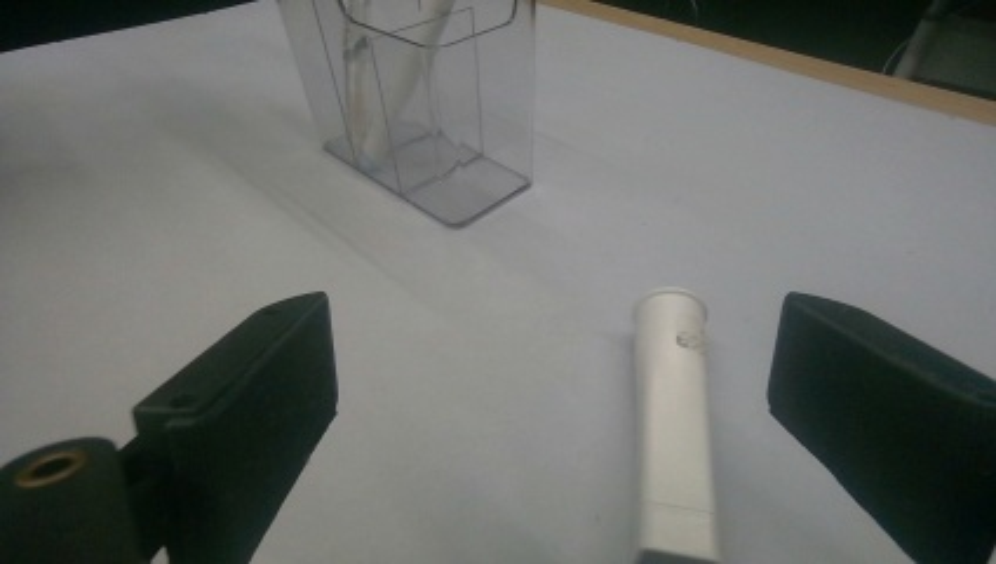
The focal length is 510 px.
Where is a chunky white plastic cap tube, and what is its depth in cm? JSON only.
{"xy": [675, 461], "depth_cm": 14.0}
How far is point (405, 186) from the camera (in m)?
0.258
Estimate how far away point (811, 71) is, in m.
0.426
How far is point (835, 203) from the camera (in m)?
0.260
